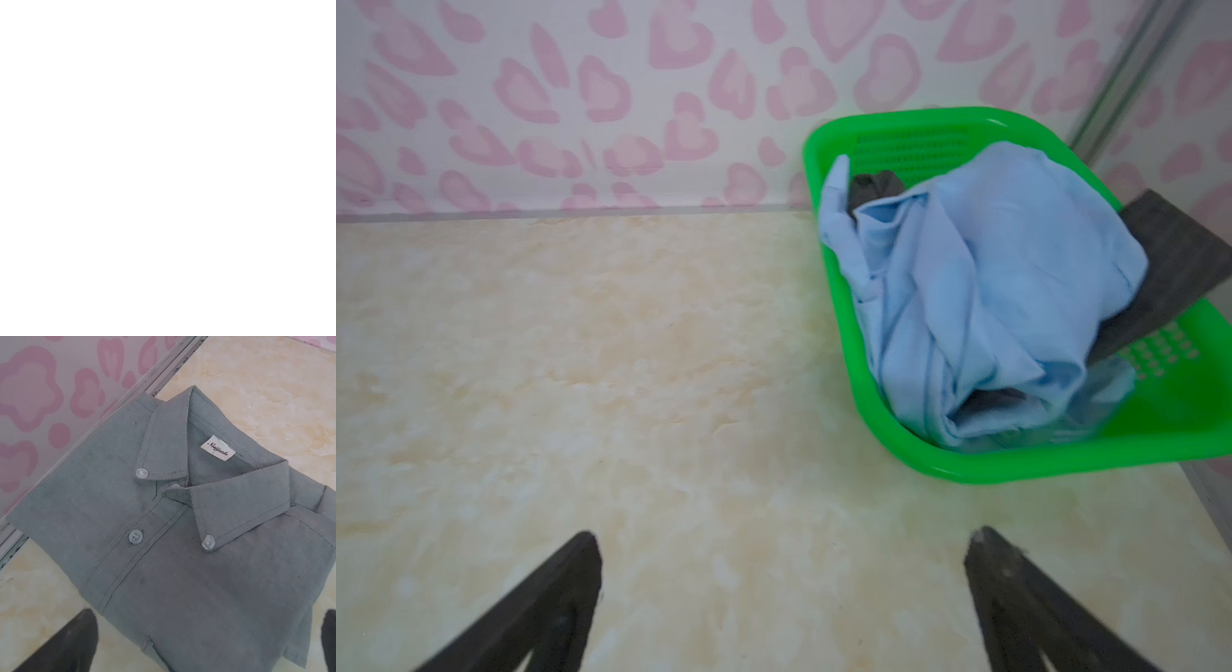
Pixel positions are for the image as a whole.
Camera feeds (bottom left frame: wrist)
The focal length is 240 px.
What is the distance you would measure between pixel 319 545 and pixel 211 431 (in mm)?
155

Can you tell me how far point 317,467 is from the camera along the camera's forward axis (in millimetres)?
263

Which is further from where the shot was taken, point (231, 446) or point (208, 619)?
point (231, 446)

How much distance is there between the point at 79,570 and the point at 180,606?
9.5cm

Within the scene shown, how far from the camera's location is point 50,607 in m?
0.238

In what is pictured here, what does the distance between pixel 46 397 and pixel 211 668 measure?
323 millimetres

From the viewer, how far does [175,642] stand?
0.183 meters

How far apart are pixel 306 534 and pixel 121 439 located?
20.9cm

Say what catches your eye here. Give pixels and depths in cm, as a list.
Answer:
- grey shirt [170, 533]: 22.7 cm

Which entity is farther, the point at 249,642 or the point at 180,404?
the point at 180,404

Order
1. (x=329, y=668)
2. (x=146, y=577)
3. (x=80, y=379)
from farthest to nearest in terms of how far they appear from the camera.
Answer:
(x=80, y=379) → (x=146, y=577) → (x=329, y=668)

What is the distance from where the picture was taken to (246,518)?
21.5cm

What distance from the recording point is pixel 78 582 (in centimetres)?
22.1

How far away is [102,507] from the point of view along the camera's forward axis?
253 millimetres

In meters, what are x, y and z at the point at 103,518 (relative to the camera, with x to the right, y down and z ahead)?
(-0.061, 0.012, 0.247)

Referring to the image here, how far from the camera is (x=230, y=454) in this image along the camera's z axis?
246 millimetres

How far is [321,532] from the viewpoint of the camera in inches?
7.67

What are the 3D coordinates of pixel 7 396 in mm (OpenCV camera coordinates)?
(-166, -107, 275)
